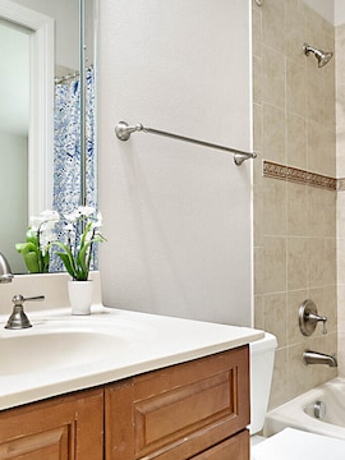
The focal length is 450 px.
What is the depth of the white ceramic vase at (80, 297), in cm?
118.5
